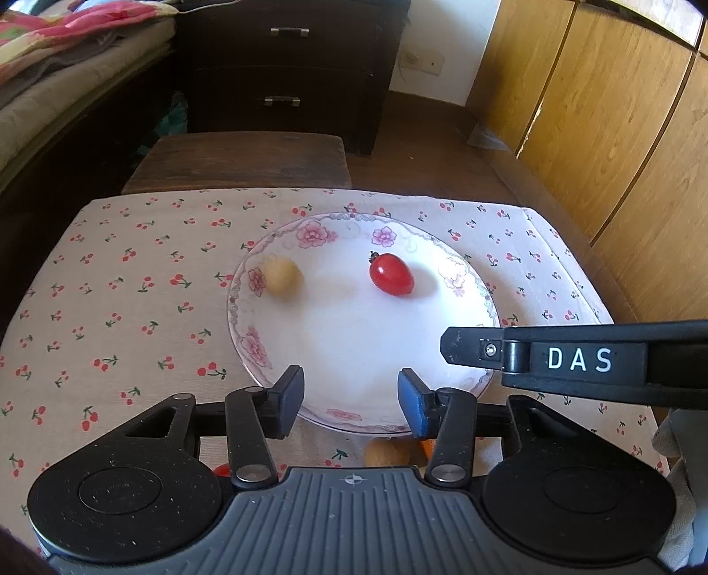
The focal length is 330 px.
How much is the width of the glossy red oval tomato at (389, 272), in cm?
3.2 centimetres
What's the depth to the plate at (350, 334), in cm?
22.6 centimetres
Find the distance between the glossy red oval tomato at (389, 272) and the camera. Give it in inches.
9.5 inches
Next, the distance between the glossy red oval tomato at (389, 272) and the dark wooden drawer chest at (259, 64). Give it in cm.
73.2 centimetres
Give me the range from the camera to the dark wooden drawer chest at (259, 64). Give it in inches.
25.2 inches
